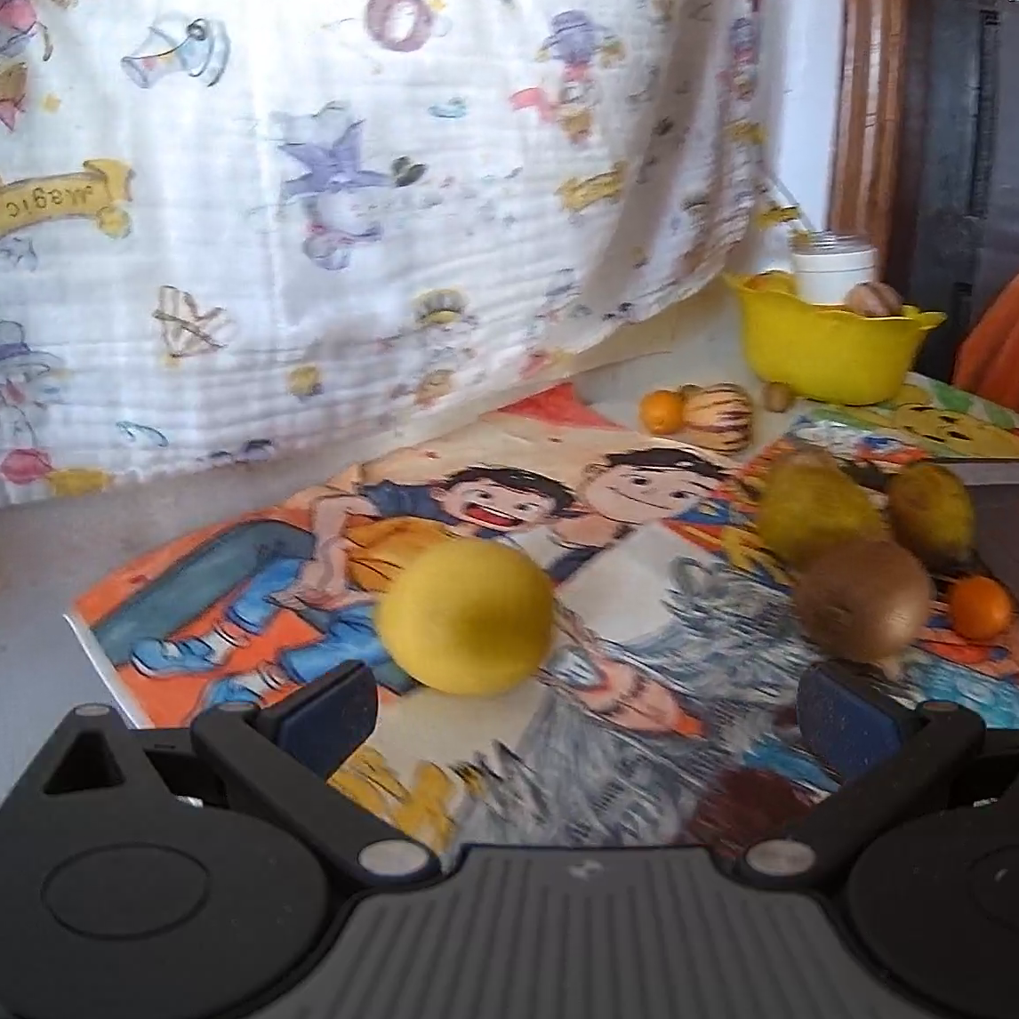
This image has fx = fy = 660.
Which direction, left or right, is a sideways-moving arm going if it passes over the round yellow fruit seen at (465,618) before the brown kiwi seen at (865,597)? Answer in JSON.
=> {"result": "right"}
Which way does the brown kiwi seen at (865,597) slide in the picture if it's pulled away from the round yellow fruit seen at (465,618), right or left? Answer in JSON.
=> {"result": "right"}
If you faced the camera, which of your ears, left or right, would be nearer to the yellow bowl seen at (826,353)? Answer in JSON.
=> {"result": "left"}
